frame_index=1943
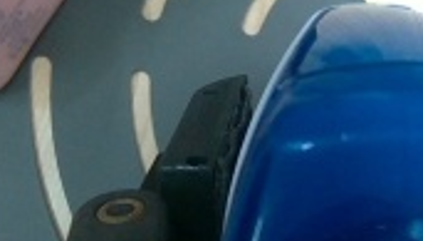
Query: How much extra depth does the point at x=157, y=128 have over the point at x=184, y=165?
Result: About 13.1 cm.
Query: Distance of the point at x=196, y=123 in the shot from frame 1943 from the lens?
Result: About 10.4 cm.
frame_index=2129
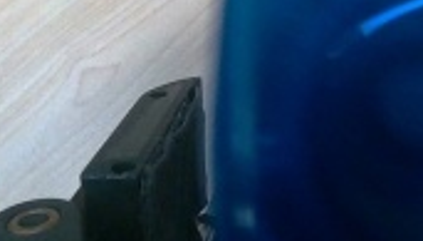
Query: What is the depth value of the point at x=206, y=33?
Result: About 20.7 cm.
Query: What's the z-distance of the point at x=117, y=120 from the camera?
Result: About 20.7 cm.
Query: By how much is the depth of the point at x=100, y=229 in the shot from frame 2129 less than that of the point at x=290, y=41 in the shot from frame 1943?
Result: 13.6 cm.
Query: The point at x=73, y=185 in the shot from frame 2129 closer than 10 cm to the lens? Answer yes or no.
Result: No.
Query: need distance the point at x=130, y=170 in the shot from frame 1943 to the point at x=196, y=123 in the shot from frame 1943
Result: About 12.3 cm.
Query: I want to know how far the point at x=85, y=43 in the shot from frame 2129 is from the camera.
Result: About 21.3 cm.
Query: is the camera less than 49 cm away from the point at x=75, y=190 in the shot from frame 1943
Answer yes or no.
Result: Yes.
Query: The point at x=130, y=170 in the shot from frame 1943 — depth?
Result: About 22.2 cm.
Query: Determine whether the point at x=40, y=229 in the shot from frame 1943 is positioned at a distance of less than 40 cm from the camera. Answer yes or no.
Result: Yes.
